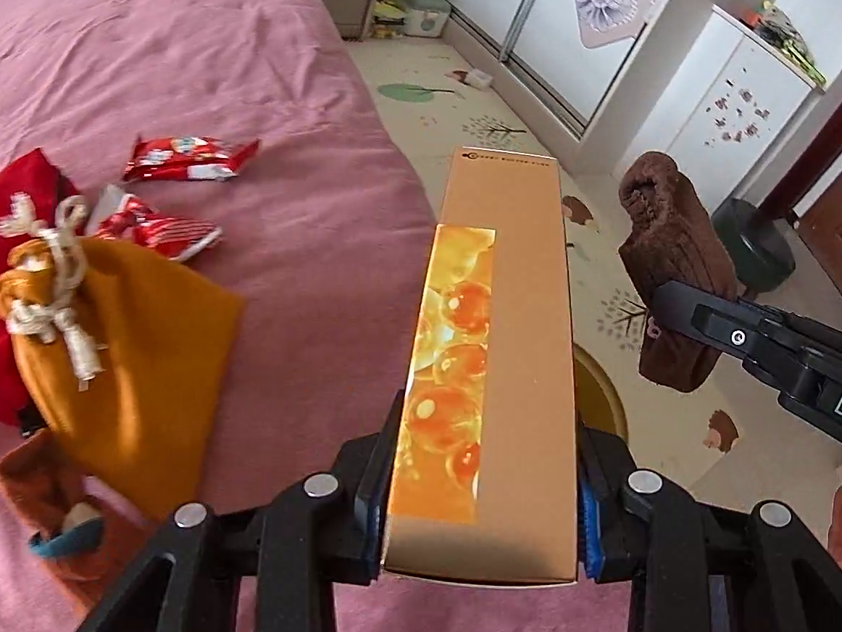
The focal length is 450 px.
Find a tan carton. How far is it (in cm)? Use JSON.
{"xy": [499, 327], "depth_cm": 9.8}
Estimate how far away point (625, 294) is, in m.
1.16
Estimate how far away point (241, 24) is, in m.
0.42
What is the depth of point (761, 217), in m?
1.33
